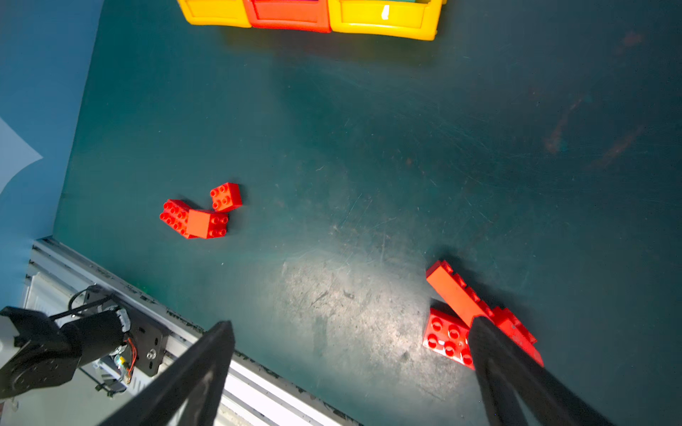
1. If the red lego at (226, 196) were pushed sideways toward the image's nearest edge, would it go left or right?
Left
2. Of left or right, which half of the picture lacks the red lego at (226, 196)?
Right
